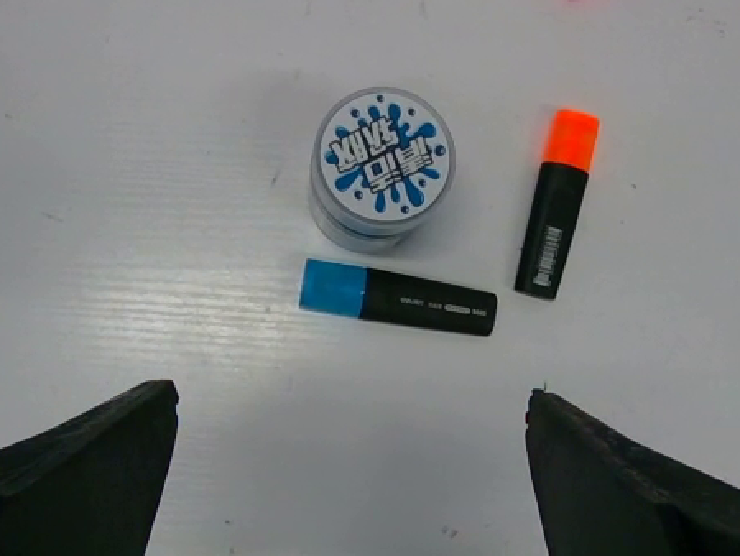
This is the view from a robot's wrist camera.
(1) Suppose you drive the end effector forward by 5 inches. Would you still come up short of the orange-capped highlighter seen at (573, 140)?
Solution: Yep
(2) How much approach distance remains between the fingertips and the blue-capped highlighter seen at (349, 290)? In inches, please.
Solution: 5.7 inches
(3) Which side would I find the orange-capped highlighter seen at (573, 140) on relative to my fingers, left or right?
Solution: Right
